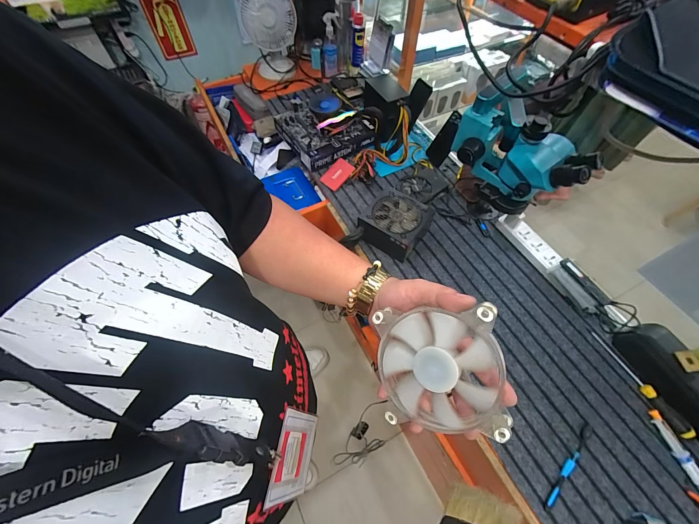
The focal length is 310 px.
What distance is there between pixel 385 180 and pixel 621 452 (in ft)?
2.822

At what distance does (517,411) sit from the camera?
649 millimetres

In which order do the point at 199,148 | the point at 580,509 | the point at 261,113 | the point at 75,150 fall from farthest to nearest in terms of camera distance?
the point at 261,113, the point at 580,509, the point at 199,148, the point at 75,150

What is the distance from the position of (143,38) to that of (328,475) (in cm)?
221.4

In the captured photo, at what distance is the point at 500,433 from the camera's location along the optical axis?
269 mm

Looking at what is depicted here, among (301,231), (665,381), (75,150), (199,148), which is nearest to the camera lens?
(75,150)

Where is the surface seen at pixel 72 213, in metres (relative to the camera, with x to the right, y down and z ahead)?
(-0.168, -0.029, 0.185)

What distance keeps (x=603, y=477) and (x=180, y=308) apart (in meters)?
0.805

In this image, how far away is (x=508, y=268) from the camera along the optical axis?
0.830 metres

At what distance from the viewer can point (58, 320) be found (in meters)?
0.174

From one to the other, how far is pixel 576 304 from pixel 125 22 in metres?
2.150

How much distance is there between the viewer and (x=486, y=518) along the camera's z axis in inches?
9.78

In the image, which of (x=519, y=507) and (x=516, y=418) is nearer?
(x=519, y=507)

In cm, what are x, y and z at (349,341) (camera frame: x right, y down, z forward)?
(-0.1, 39.2, 150.9)

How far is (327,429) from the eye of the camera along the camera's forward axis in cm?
131.0

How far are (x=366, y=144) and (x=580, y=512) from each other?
1054mm

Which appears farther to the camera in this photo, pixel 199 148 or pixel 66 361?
pixel 199 148

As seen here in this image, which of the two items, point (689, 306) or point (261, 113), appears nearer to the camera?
point (689, 306)

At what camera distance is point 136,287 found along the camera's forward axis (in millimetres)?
206

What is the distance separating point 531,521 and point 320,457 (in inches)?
35.22

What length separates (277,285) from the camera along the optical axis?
1.341 feet

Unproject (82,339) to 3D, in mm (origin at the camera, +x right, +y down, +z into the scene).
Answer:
(-159, 46, 183)

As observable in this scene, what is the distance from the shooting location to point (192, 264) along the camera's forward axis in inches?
9.55
